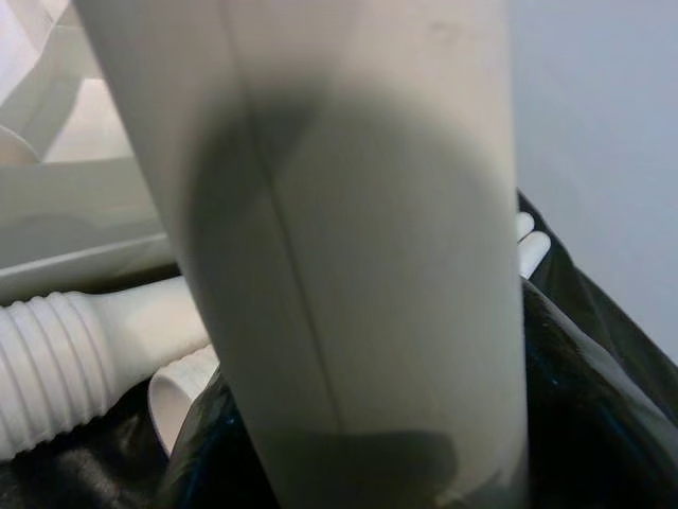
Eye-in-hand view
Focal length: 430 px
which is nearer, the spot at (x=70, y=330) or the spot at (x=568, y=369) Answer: spot at (x=568, y=369)
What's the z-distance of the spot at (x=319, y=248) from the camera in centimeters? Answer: 6.0
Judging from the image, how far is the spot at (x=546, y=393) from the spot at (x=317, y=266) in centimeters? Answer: 3.7
